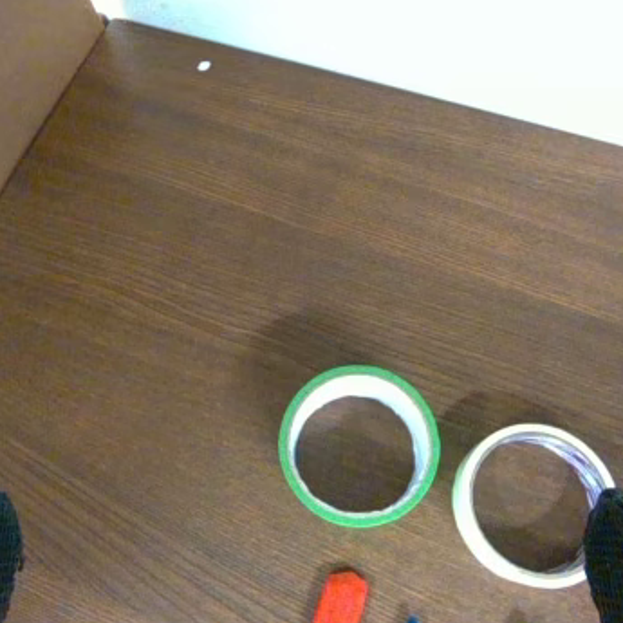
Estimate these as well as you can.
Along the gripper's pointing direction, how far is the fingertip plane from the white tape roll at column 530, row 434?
8.6 in

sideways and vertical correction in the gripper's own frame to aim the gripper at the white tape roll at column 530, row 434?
Right: 5.3 in / down: 6.0 in

